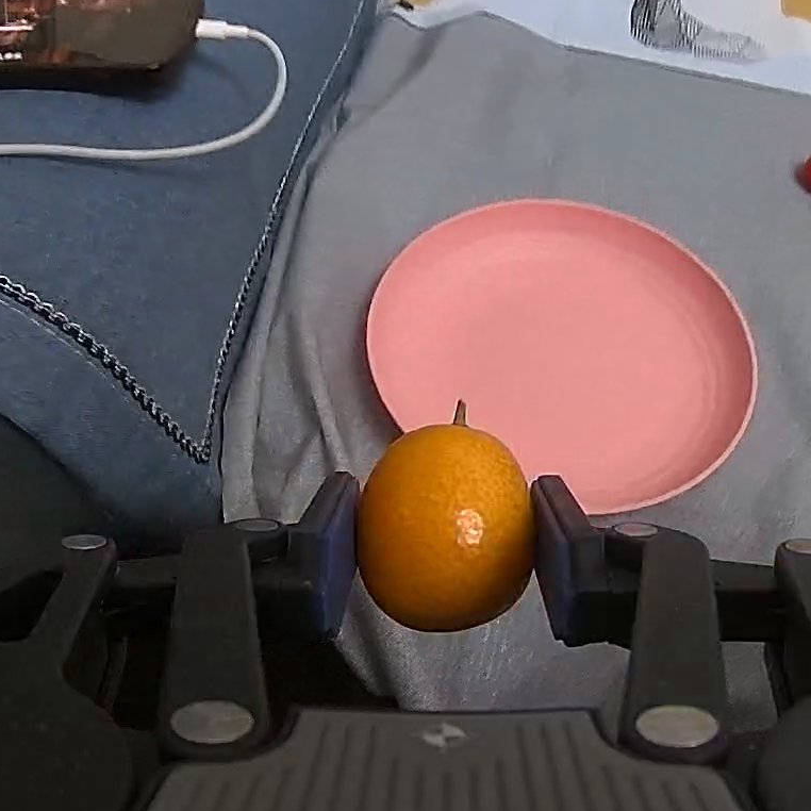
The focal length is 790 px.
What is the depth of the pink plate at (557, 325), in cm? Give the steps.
Actual size ~ 20.2 cm
Edges: (386, 267), (748, 423)
Size in pixels = sqrt((748 - 386)**2 + (423 - 267)**2) = 394 px
Distance from the camera = focal length * actual size / size in pixels = 790 * 20.2 / 394 = 40.5 cm
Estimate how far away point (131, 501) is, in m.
0.27
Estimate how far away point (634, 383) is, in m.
0.40
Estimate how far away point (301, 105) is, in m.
0.46
